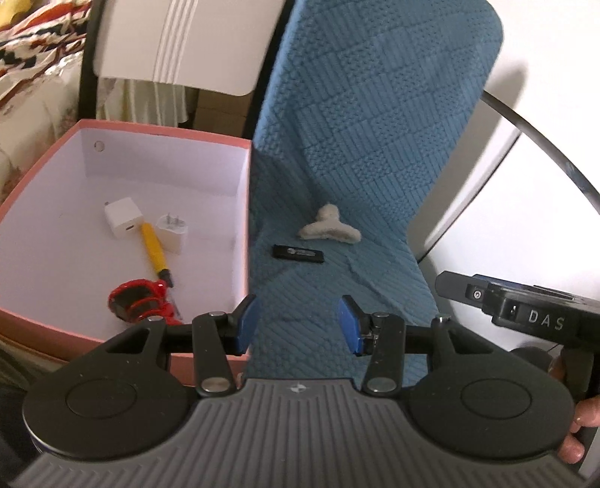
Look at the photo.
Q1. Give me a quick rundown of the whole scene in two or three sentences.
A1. A black two-jaw gripper with blue fingertips is in front of a chair draped in a blue textured cover, with a fuzzy pale clip-like item and a small black stick on it. To the left is an open pink-rimmed box with a white interior, holding two white plug-type blocks, a yellow-handled tool and a red-and-black item. A hand is holding a device marked DAS at the right edge.

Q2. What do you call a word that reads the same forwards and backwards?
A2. It's called a palindrome.

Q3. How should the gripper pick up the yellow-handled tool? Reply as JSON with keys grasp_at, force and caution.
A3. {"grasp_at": "across the yellow handle", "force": "moderate", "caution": "avoid snagging the red-and-black item next to it"}

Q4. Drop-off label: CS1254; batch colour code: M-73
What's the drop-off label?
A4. CS1254

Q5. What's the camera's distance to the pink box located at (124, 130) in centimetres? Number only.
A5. 36.6

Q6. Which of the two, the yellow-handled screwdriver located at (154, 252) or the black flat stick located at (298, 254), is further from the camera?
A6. black flat stick

